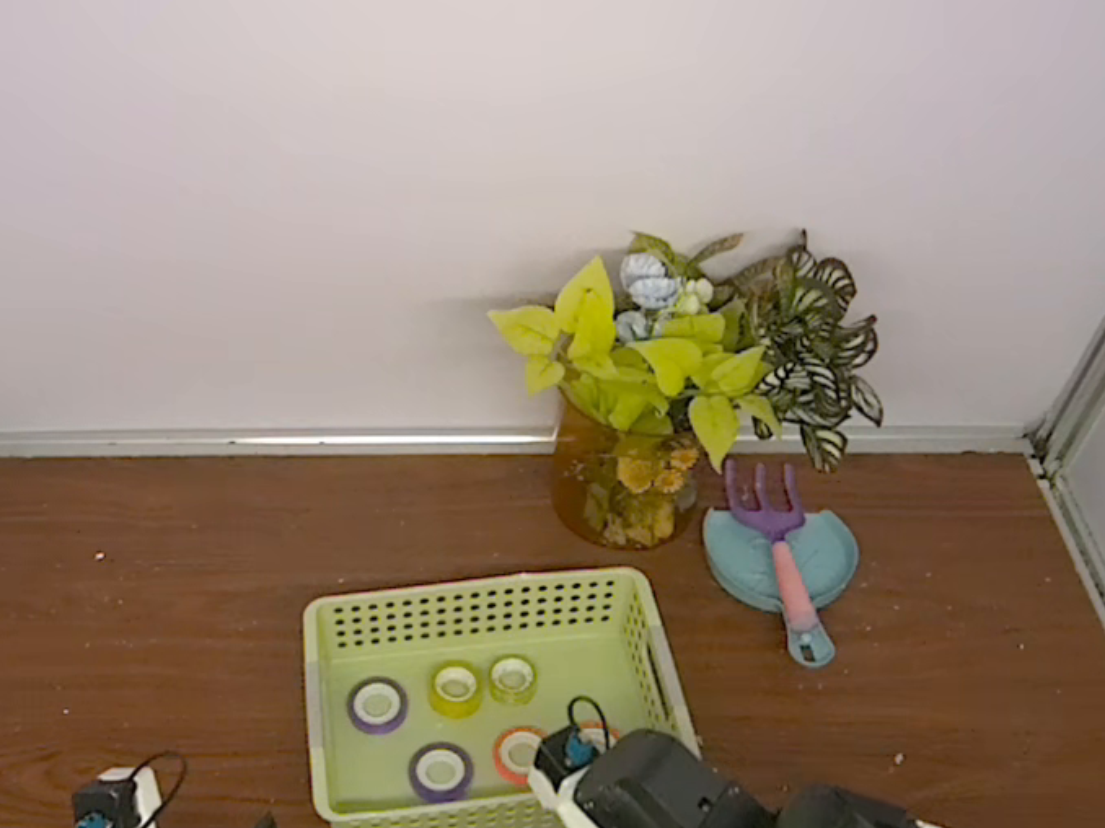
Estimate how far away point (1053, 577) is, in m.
1.128
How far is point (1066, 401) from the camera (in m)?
1.209
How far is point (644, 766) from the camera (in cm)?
60.5
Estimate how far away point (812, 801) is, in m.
0.587
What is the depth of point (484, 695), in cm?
103.5
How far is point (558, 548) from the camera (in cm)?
115.5
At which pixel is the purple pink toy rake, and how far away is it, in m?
(781, 515), 1.166 m
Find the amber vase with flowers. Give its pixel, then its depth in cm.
(652, 361), 93.1 cm
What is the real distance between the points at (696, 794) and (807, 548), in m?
0.589
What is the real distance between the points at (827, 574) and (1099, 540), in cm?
32.4
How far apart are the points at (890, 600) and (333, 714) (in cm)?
53.0
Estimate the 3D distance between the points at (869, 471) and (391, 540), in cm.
50.1
